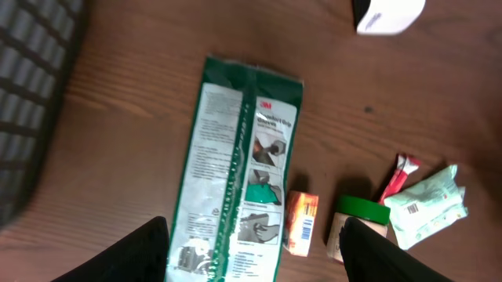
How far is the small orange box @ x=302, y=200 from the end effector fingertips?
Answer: About 23.1 centimetres
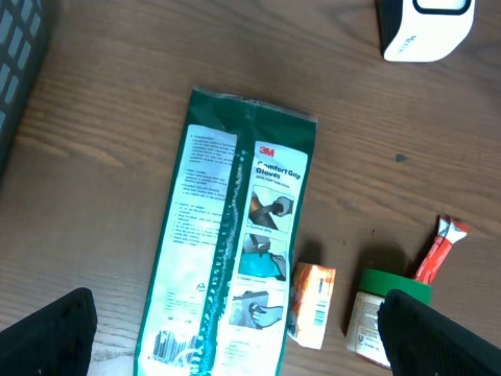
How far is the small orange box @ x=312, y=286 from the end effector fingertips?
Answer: About 24.5 centimetres
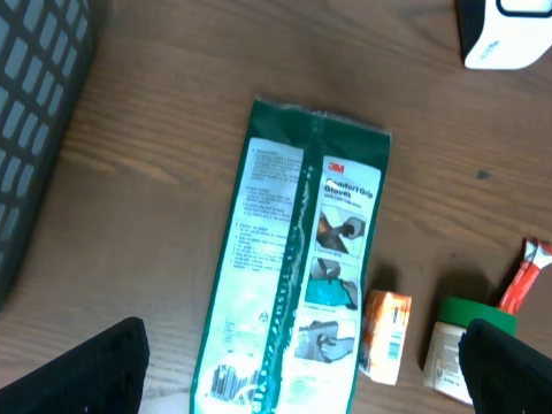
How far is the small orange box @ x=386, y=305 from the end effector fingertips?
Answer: About 24.4 centimetres
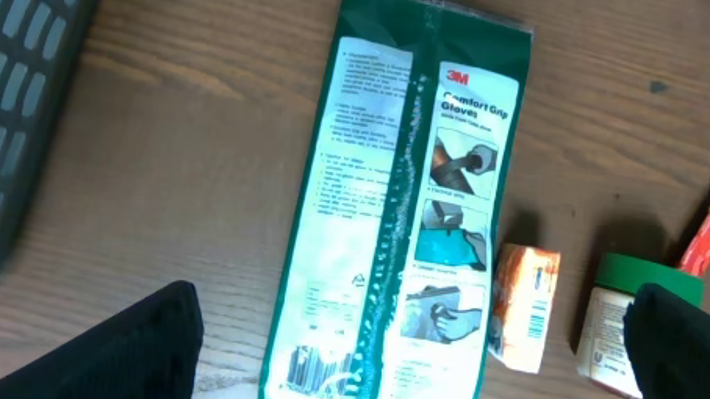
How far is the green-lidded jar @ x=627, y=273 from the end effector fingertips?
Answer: About 30.0 centimetres
